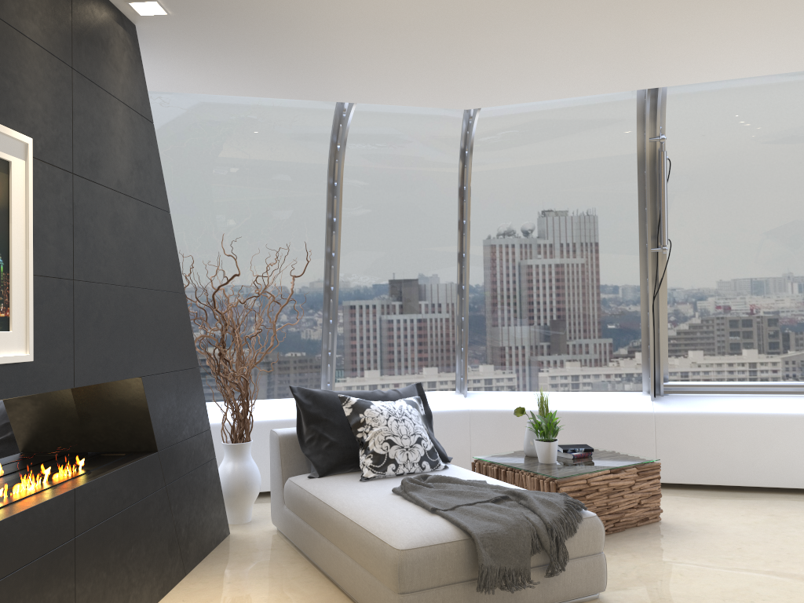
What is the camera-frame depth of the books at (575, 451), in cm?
499.1
